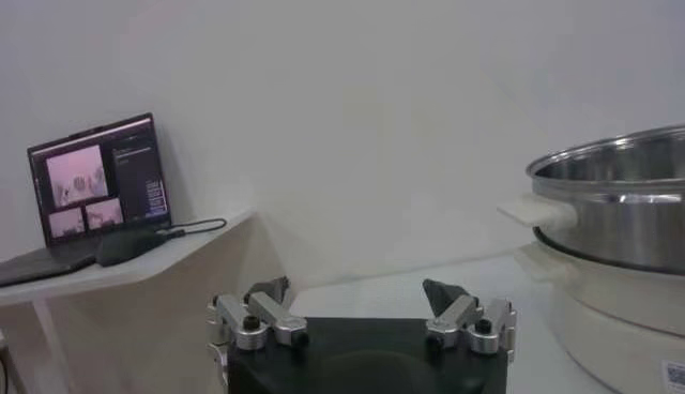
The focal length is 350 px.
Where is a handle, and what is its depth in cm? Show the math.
Location: (536, 211)
Edges: (503, 203), (576, 221)
Apparent size = √((576 − 503)² + (221 − 203)²) = 75 px
Actual size ≈ 7.6 cm
Depth = focal length × actual size ÷ apparent size = 350 × 7.6 ÷ 75 = 35.5 cm
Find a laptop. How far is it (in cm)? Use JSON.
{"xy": [96, 168], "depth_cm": 82.3}
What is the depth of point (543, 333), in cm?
46.1
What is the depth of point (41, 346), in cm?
93.3
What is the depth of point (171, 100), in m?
0.80
